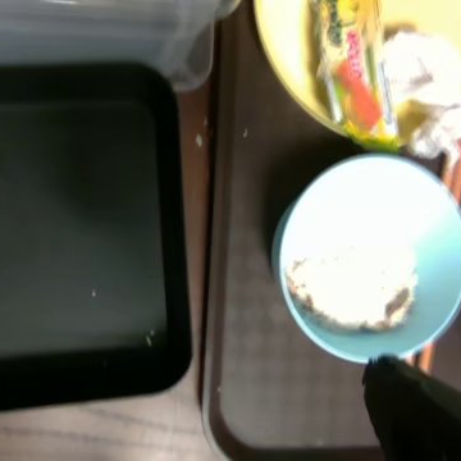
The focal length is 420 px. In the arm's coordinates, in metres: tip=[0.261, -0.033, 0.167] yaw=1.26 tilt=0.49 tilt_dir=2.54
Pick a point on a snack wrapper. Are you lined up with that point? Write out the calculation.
Snack wrapper: pixel (350, 27)
Where the gripper would land: (134, 286)
Gap right in the picture ≈ 0.136 m
Gap up in the picture ≈ 0.168 m
Picture right, in the arm's axes = (cos(yaw), sin(yaw)) = (cos(1.26), sin(1.26)) = (0.306, 0.952)
Picture up, in the arm's axes = (-sin(yaw), cos(yaw)) = (-0.952, 0.306)
Move = gap right × picture right + gap up × picture up = 0.136 × (0.306, 0.952) + 0.168 × (-0.952, 0.306) = (-0.118, 0.181) m
New position = tip + move = (0.261, -0.033) + (-0.118, 0.181) = (0.143, 0.148) m
Distance to move = √((-0.118)² + 0.181²) = 0.216 m
Lined up (within 0.02 m)? 0.216 ≥ 0.02, so no
